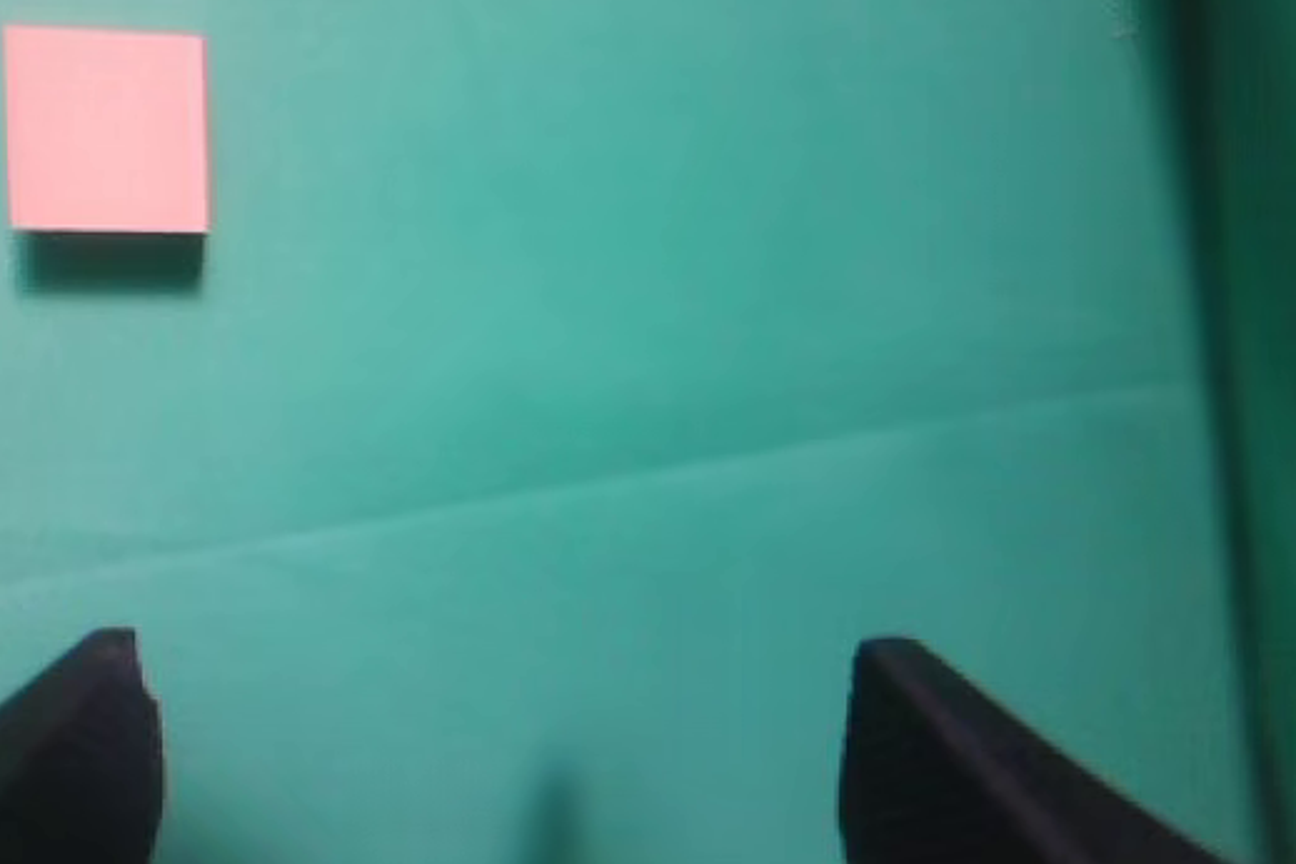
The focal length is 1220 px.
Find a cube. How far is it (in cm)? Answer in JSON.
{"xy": [106, 101], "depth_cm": 19.1}
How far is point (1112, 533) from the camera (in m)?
0.29
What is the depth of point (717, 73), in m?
0.25
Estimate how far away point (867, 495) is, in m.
0.27
